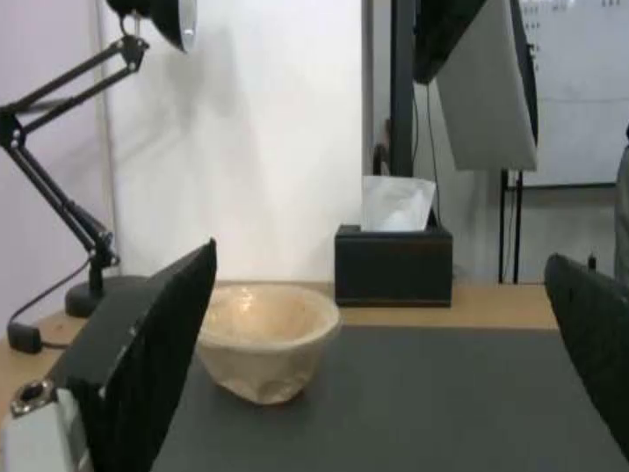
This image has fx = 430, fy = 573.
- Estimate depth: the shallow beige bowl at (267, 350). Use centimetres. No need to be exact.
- ~39 centimetres
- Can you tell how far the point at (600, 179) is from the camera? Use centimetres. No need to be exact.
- ~249 centimetres
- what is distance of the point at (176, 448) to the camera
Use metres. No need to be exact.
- ~0.39 metres
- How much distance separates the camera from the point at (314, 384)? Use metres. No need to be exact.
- ~0.48 metres
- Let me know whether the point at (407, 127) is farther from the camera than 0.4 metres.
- Yep
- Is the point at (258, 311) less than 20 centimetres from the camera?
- Nope
